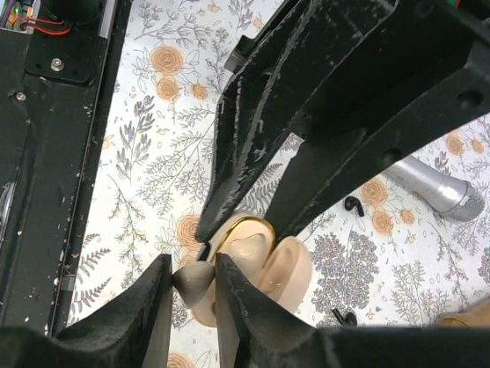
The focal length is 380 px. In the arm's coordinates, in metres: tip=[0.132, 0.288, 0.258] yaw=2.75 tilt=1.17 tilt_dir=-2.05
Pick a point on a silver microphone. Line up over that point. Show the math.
Silver microphone: pixel (449, 193)
Going straight down, the gripper lands at: (193, 262)
Gap right in the image ≈ 0.357 m
Gap up in the image ≈ 0.129 m
Image right, in the arm's axes = (cos(yaw), sin(yaw)) = (cos(2.75), sin(2.75)) = (-0.924, 0.382)
Image up, in the arm's axes = (-sin(yaw), cos(yaw)) = (-0.382, -0.924)
Move = gap right · image right + gap up · image up = 0.357 · (-0.924, 0.382) + 0.129 · (-0.382, -0.924) = (-0.379, 0.017) m
New position = tip + move = (0.132, 0.288) + (-0.379, 0.017) = (-0.247, 0.305) m
Length of the move = √((-0.379)² + 0.017²) = 0.379 m
Lined up already (within 0.02 m)? 0.379 ≥ 0.02, so no
